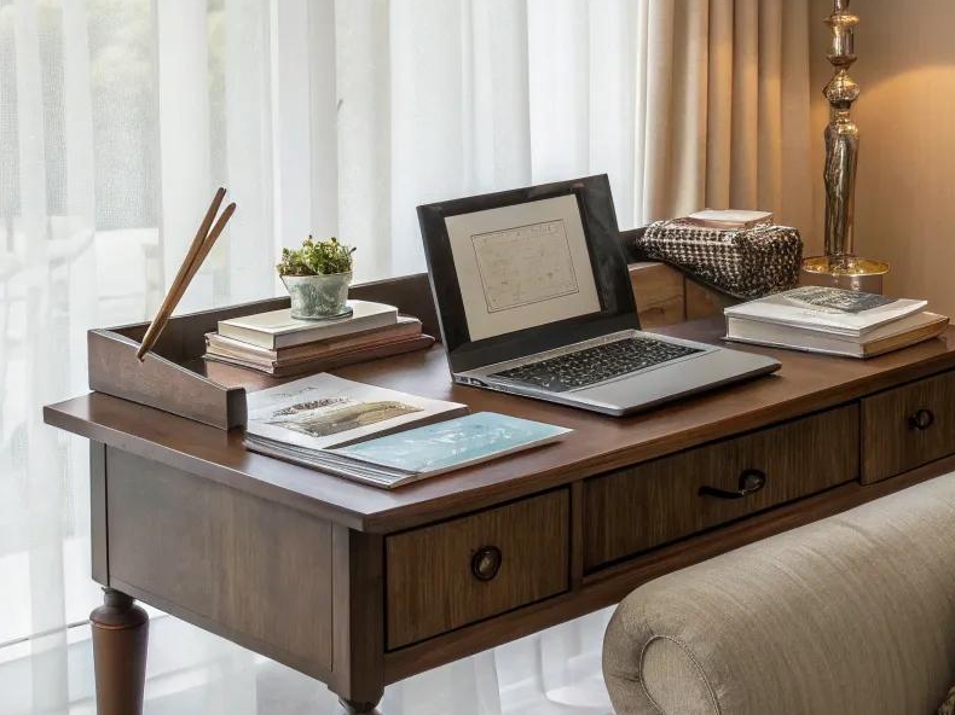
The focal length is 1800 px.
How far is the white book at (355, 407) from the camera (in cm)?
200.4
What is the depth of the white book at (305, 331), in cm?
220.9
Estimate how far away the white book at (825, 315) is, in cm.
243.8
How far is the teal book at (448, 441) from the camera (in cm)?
191.3
